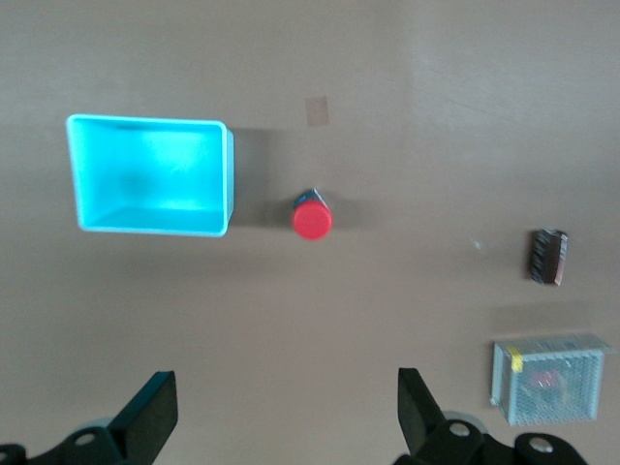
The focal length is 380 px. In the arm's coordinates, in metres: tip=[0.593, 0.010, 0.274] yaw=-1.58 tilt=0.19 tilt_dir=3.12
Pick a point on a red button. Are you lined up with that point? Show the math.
Red button: pixel (312, 221)
Going straight down, the gripper lands at: (304, 223)
Error right in the image ≈ 0.010 m
Error up in the image ≈ 0.020 m
Image right, in the arm's axes = (cos(yaw), sin(yaw)) = (cos(-1.58), sin(-1.58)) = (-0.009, -1.000)
Image up, in the arm's axes = (-sin(yaw), cos(yaw)) = (1.000, -0.009)
Move = error right * image right + error up * image up = 0.010 * (-0.009, -1.000) + 0.020 * (1.000, -0.009) = (0.020, -0.010) m
Target = tip + move = (0.593, 0.010) + (0.020, -0.010) = (0.613, 0.000) m
Distance to move = sqrt(0.020^2 + (-0.010)^2) = 0.022 m
Lined up (within 0.02 m)? 0.022 >= 0.02, so no
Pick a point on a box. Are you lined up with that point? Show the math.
Box: pixel (155, 219)
Going straight down, the gripper lands at: (304, 223)
Error right in the image ≈ -0.156 m
Error up in the image ≈ 0.018 m
Image right, in the arm's axes = (cos(yaw), sin(yaw)) = (cos(-1.58), sin(-1.58)) = (-0.009, -1.000)
Image up, in the arm's axes = (-sin(yaw), cos(yaw)) = (1.000, -0.009)
Move = error right * image right + error up * image up = -0.156 * (-0.009, -1.000) + 0.018 * (1.000, -0.009) = (0.019, 0.156) m
Target = tip + move = (0.593, 0.010) + (0.019, 0.156) = (0.612, 0.166) m
Distance to move = sqrt(0.019^2 + 0.156^2) = 0.157 m
Lined up (within 0.02 m)? 0.157 >= 0.02, so no
